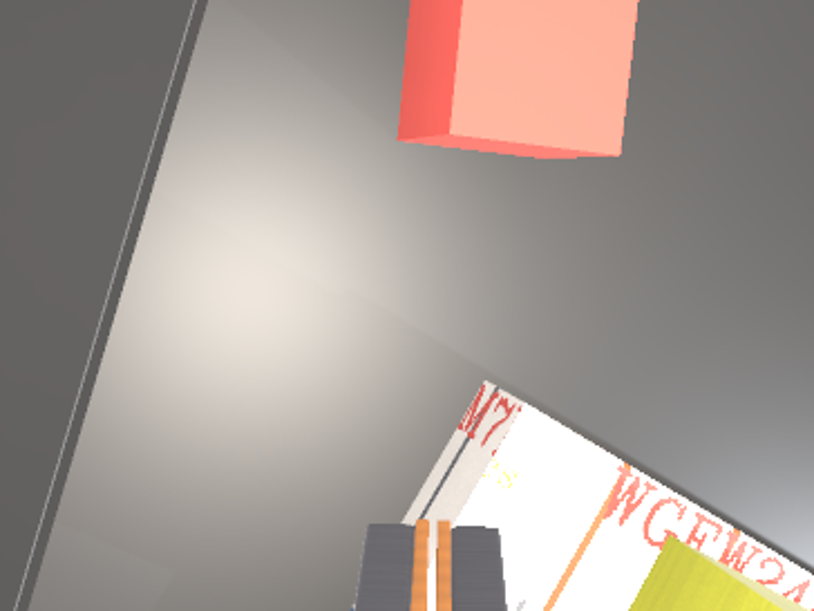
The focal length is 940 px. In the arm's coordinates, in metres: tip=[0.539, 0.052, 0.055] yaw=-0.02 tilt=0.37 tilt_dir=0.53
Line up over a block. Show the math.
Block: pixel (519, 52)
Spot straight below the gripper: (301, 402)
Error right in the image ≈ 0.032 m
Error up in the image ≈ 0.067 m
Image right, in the arm's axes = (cos(yaw), sin(yaw)) = (cos(-0.02), sin(-0.02)) = (1.000, -0.020)
Image up, in the arm's axes = (-sin(yaw), cos(yaw)) = (0.020, 1.000)
Move = error right × image right + error up × image up = 0.032 × (1.000, -0.020) + 0.067 × (0.020, 1.000) = (0.033, 0.066) m
Goal = tip + move = (0.539, 0.052) + (0.033, 0.066) = (0.572, 0.118) m
Length of the move = √(0.033² + 0.066²) = 0.074 m
Already lined up (within 0.02 m)? 0.074 ≥ 0.02, so no
